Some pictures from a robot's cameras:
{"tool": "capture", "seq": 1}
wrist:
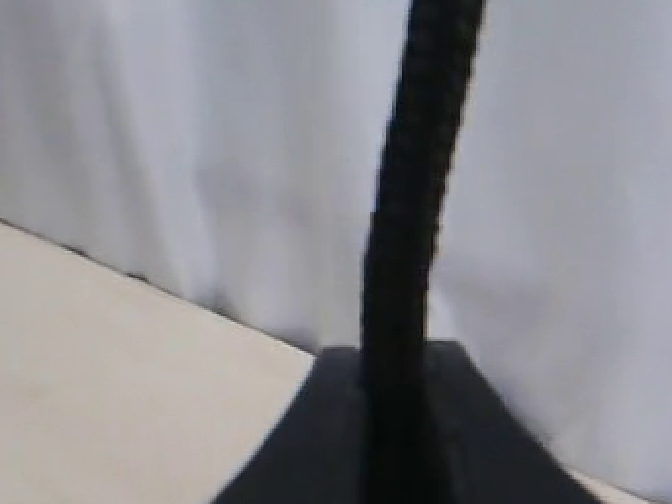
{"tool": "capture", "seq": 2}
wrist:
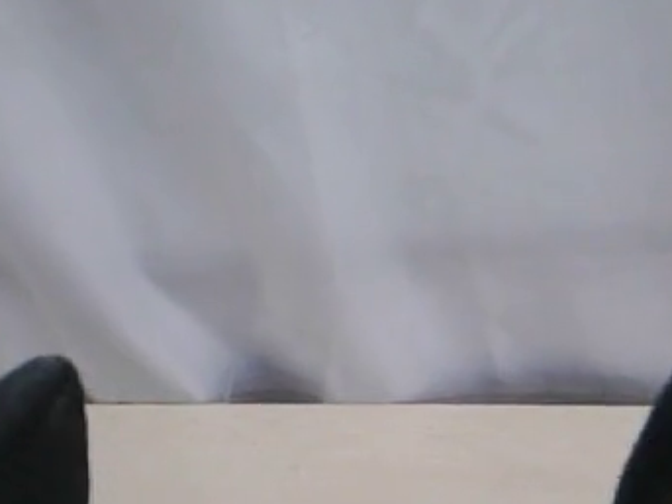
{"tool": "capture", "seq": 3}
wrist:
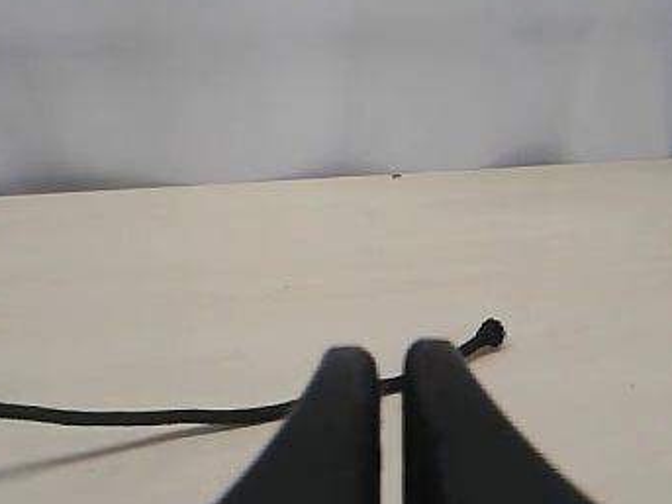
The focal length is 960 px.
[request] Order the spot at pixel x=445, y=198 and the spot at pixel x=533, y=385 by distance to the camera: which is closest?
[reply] The spot at pixel x=533, y=385.
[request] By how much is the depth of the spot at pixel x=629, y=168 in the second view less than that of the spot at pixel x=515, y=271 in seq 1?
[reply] 8.7 cm.
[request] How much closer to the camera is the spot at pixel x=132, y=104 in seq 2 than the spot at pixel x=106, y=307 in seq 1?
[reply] 22.3 cm.
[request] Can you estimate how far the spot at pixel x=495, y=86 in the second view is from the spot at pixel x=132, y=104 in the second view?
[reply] Approximately 18.5 cm.
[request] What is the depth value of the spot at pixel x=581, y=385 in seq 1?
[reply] Approximately 55.9 cm.
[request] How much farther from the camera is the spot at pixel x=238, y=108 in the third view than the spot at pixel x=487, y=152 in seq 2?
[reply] 25.6 cm.
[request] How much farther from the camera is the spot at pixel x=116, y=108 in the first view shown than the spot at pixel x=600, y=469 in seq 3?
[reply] 17.1 cm.
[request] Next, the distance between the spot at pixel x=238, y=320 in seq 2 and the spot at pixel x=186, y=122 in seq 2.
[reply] Approximately 15.0 cm.
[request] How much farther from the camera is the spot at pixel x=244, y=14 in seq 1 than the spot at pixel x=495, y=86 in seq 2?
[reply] 10.6 cm.
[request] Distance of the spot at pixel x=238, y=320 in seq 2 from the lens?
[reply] Approximately 59.5 cm.
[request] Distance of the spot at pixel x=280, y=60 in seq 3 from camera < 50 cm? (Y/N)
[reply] N.
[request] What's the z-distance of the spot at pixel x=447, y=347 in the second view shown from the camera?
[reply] Approximately 56.7 cm.
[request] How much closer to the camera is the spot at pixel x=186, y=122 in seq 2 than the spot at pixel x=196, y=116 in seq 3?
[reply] 22.9 cm.
